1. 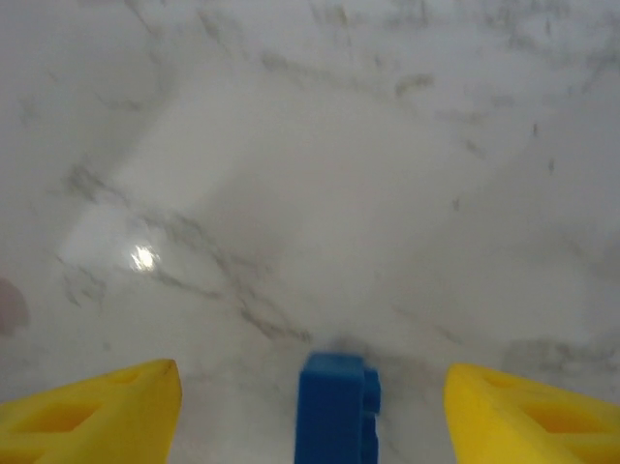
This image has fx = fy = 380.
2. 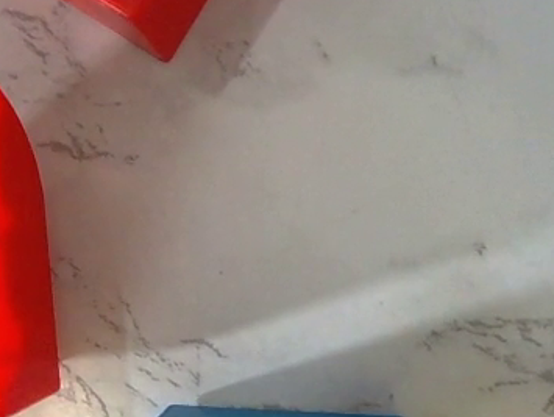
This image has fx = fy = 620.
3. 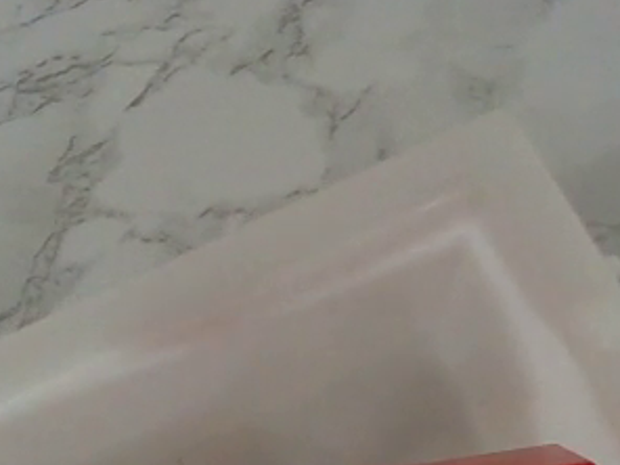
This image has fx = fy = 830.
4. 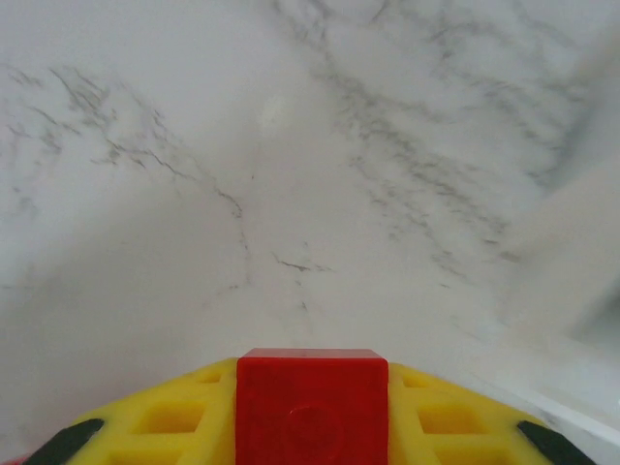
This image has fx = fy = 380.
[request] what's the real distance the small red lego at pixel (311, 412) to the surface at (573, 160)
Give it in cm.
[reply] 16.3 cm.
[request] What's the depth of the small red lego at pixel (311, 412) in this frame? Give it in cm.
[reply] 6.8 cm.
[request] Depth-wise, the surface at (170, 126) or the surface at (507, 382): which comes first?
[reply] The surface at (507, 382).
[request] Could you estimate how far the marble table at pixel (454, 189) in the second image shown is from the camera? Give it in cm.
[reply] 9.9 cm.
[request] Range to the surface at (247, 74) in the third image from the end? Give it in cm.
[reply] 10.2 cm.
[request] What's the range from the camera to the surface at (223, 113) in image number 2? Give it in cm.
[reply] 10.2 cm.
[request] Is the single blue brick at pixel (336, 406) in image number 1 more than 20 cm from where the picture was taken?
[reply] No.
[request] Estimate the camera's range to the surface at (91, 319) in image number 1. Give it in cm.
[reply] 15.6 cm.
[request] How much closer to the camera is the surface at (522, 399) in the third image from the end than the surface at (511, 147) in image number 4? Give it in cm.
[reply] 7.4 cm.
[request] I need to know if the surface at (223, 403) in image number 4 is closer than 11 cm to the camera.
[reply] Yes.
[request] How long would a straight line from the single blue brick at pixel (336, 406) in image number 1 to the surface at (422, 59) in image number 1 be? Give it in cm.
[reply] 13.0 cm.
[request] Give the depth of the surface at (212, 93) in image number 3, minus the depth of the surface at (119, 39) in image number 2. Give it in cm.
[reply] 11.4 cm.
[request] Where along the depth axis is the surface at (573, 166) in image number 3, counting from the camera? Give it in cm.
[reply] 20.5 cm.
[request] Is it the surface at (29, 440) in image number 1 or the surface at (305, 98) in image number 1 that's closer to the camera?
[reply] The surface at (29, 440) in image number 1.
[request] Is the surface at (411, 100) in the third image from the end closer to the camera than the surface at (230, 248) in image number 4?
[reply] Yes.
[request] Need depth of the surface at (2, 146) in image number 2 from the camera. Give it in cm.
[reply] 8.6 cm.
